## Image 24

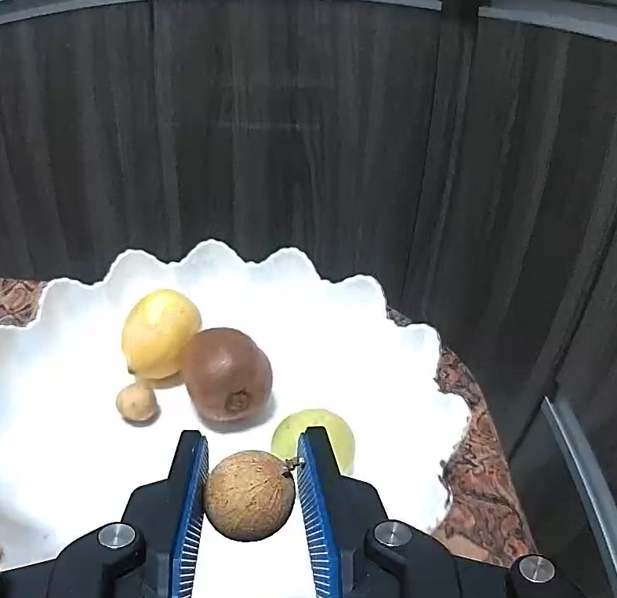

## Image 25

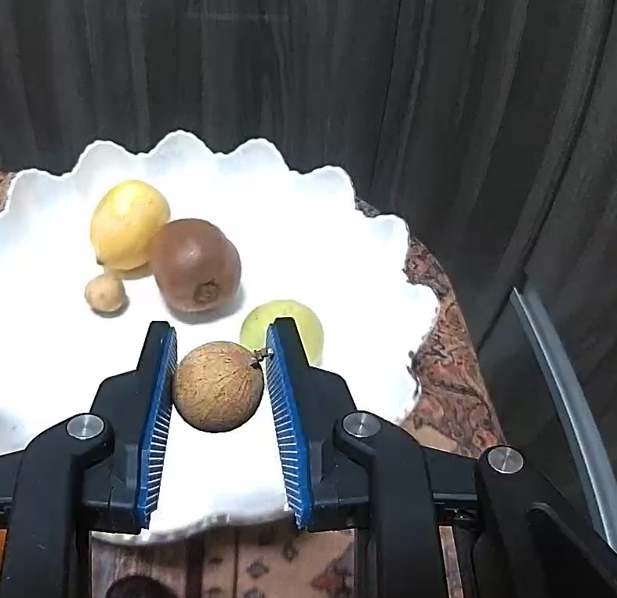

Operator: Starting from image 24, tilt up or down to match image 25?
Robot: down
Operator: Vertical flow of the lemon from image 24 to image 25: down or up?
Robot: up
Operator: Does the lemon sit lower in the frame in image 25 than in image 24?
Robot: no
